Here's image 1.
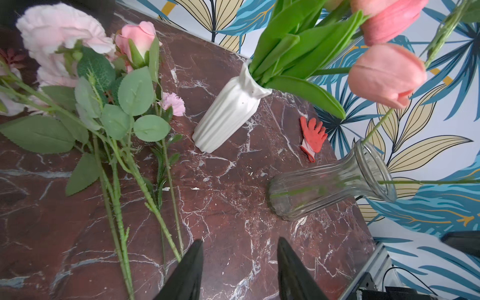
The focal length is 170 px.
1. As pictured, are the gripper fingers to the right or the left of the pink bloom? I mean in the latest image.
left
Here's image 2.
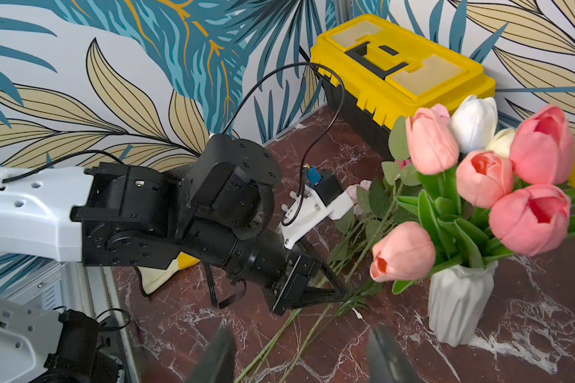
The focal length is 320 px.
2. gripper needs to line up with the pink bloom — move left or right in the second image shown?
right
